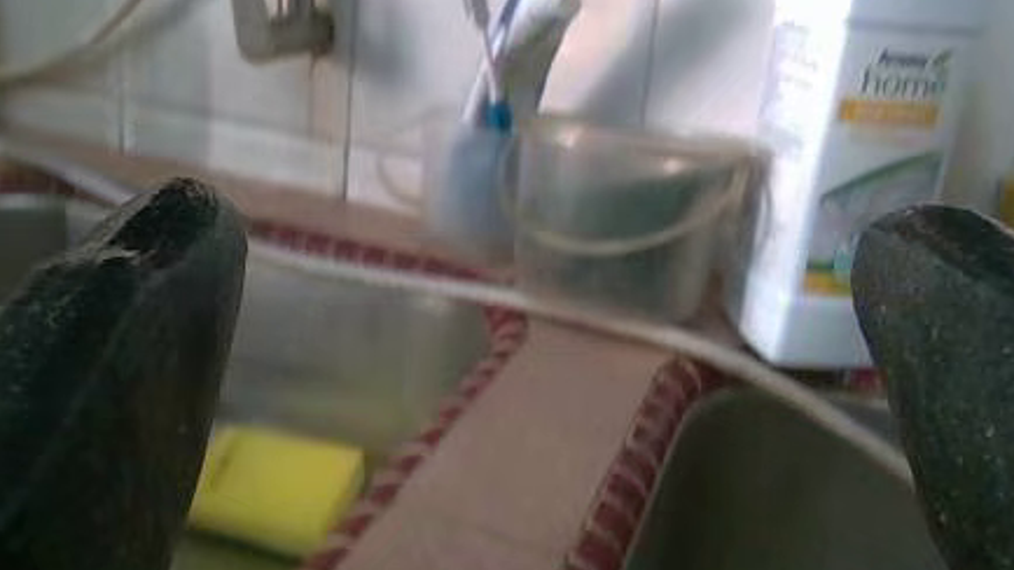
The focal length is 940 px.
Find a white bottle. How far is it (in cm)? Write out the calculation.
Pixel: (867, 113)
Edges: (760, 104), (957, 128)
Size in pixels = sqrt((957 - 760)**2 + (128 - 104)**2) = 198 px
Actual size ~ 8.6 cm
Depth = focal length * actual size / size in pixels = 940 * 8.6 / 198 = 40.8 cm
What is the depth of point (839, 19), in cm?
39.4
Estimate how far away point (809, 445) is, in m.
0.44
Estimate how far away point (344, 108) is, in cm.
61.7
